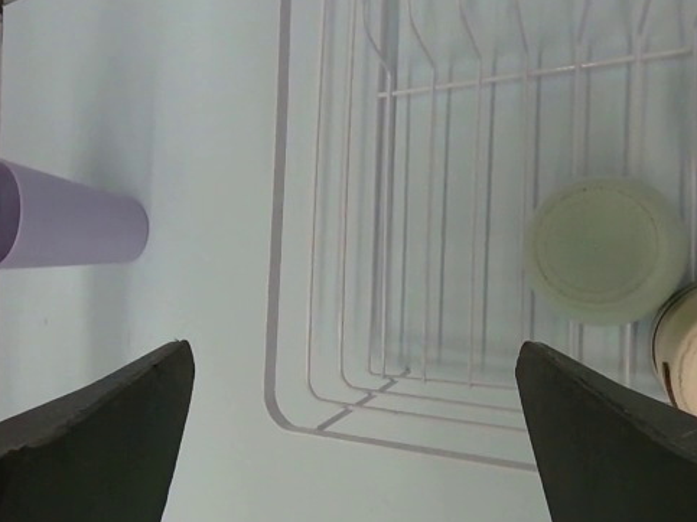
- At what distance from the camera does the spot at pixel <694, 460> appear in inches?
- It's roughly 2.8 inches from the lens.
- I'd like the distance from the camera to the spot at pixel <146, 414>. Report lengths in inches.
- 4.7 inches.
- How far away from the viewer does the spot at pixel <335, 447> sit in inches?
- Roughly 16.3 inches from the viewpoint.
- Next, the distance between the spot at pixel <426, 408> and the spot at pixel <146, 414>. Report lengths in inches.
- Close to 11.3 inches.
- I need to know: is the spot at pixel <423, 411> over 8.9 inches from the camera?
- Yes.
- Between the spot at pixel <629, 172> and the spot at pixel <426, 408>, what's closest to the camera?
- The nearer one is the spot at pixel <629, 172>.
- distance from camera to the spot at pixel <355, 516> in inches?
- Estimated at 15.8 inches.
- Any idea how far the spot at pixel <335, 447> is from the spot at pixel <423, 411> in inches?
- That's roughly 3.1 inches.
